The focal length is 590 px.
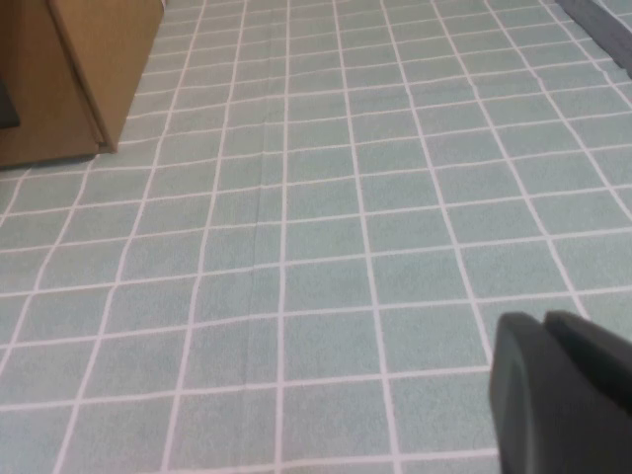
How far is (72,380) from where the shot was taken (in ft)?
0.97

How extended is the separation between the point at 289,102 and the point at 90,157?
160 millimetres

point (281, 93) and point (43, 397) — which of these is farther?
point (281, 93)

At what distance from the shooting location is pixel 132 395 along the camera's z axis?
0.28 metres

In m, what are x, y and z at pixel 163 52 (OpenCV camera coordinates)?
(-0.143, -0.189, 0.592)

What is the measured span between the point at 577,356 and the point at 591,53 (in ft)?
1.54

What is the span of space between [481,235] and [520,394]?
0.25 m

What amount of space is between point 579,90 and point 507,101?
5.4 centimetres

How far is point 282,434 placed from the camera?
0.843 ft

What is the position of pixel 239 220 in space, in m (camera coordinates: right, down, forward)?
(-0.043, -0.015, 0.374)

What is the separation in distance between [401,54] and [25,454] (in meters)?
0.42

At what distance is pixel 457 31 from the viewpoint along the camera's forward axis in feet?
1.79

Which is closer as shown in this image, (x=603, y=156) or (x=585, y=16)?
(x=603, y=156)

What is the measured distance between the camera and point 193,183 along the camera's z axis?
1.355ft

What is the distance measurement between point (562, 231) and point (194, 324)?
207 mm

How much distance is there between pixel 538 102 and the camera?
0.44 meters

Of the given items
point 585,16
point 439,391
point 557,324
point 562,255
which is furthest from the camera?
point 585,16

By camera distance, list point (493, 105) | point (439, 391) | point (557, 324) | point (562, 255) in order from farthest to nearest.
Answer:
point (493, 105) → point (562, 255) → point (439, 391) → point (557, 324)

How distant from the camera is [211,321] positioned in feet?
1.02

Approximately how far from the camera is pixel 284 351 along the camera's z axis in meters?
0.29

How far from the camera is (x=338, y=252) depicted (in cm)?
34.1

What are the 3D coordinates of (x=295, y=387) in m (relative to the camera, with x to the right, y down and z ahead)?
(-0.006, 0.066, 0.274)

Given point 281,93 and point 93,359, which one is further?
point 281,93
